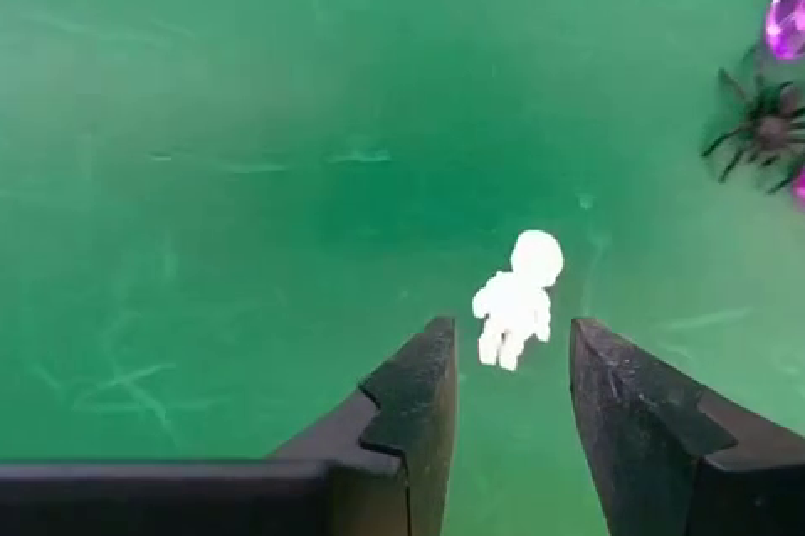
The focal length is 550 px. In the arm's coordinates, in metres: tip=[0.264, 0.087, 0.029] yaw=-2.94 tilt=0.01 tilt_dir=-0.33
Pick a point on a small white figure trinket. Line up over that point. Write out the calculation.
Small white figure trinket: at (516, 313)
Spot straight below the gripper: (513, 278)
Offset right in the picture: about 0.001 m
Offset up in the picture: about -0.009 m
Picture right, in the arm's axes = (cos(yaw), sin(yaw)) = (cos(-2.94), sin(-2.94)) = (-0.980, -0.200)
Picture up, in the arm's axes = (-sin(yaw), cos(yaw)) = (0.200, -0.980)
Move = offset right * picture right + offset up * picture up = 0.001 * (-0.980, -0.200) + (-0.009) * (0.200, -0.980) = (-0.003, 0.009) m
New position = tip + move = (0.264, 0.087) + (-0.003, 0.009) = (0.261, 0.096) m
Length of the move = sqrt((-0.003)^2 + 0.009^2) = 0.009 m
Lined up before the move (within 0.02 m)? 0.009 < 0.02, so yes
